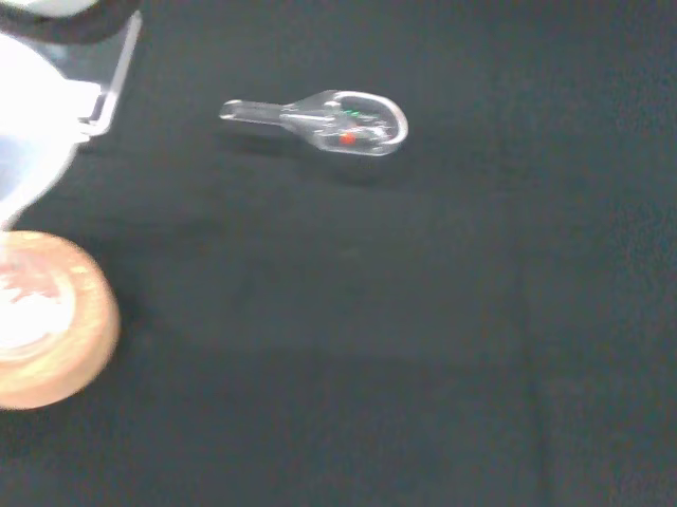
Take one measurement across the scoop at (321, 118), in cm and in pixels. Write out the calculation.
Actual size ≈ 11.4 cm
Edge pixels: (222, 106), (409, 130)
Size in the image = √((409 - 222)² + (130 - 106)²) = 189 px
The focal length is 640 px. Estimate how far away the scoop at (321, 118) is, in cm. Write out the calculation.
Distance from the camera = focal length × actual size / size in the image = 640 × 11.4 / 189 = 38.6 cm
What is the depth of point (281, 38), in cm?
42.4
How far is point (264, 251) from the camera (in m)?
0.356
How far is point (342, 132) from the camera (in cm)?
38.4
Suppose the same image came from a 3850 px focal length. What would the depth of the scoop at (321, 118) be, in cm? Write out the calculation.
Distance from the camera = focal length × actual size / size in the image = 3850 × 11.4 / 189 = 232.2 cm
